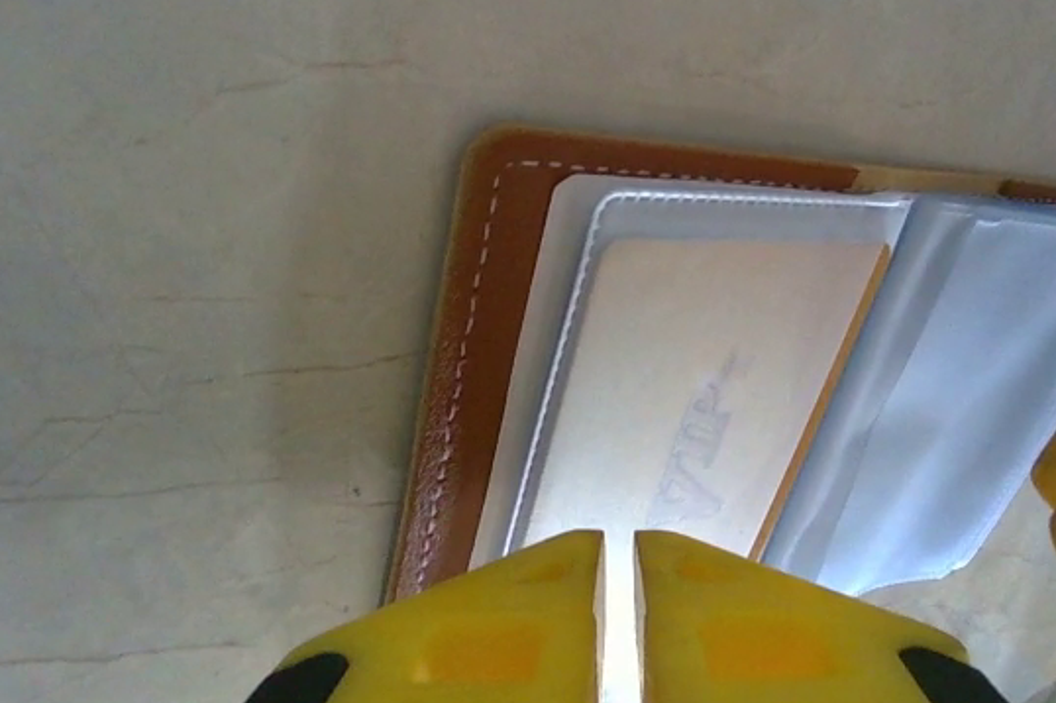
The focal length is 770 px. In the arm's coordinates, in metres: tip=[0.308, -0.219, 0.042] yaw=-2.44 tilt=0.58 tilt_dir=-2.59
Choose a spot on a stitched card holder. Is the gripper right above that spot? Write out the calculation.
Stitched card holder: pixel (452, 358)
Going straight down, the gripper lands at: (541, 471)
Gap right in the picture ≈ -0.010 m
Gap up in the picture ≈ 0.023 m
Picture right, in the arm's axes = (cos(yaw), sin(yaw)) = (cos(-2.44), sin(-2.44)) = (-0.764, -0.645)
Picture up, in the arm's axes = (-sin(yaw), cos(yaw)) = (0.645, -0.764)
Move = gap right · picture right + gap up · picture up = -0.010 · (-0.764, -0.645) + 0.023 · (0.645, -0.764) = (0.022, -0.011) m
Goal = tip + move = (0.308, -0.219) + (0.022, -0.011) = (0.330, -0.230) m
Distance to move = √(0.022² + (-0.011)²) = 0.025 m
Lined up (within 0.02 m)? 0.025 ≥ 0.02, so no
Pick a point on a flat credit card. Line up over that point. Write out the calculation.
Flat credit card: pixel (713, 395)
Going straight down, the gripper lands at: (541, 471)
Gap right in the picture ≈ 0.027 m
Gap up in the picture ≈ 0.004 m
Picture right, in the arm's axes = (cos(yaw), sin(yaw)) = (cos(-2.44), sin(-2.44)) = (-0.764, -0.645)
Picture up, in the arm's axes = (-sin(yaw), cos(yaw)) = (0.645, -0.764)
Move = gap right · picture right + gap up · picture up = 0.027 · (-0.764, -0.645) + 0.004 · (0.645, -0.764) = (-0.018, -0.020) m
Goal = tip + move = (0.308, -0.219) + (-0.018, -0.020) = (0.290, -0.239) m
Distance to move = √((-0.018)² + (-0.020)²) = 0.027 m
Lined up before moving (within 0.02 m)? 0.027 ≥ 0.02, so no
